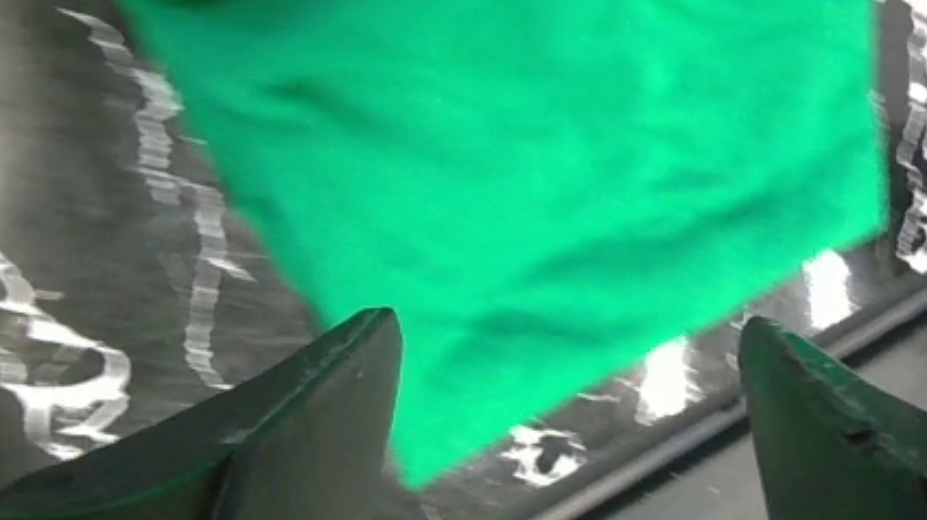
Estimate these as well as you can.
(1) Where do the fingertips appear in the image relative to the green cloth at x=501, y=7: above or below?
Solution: below
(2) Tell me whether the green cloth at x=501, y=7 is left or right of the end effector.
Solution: left
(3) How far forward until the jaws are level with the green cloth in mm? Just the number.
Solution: 99
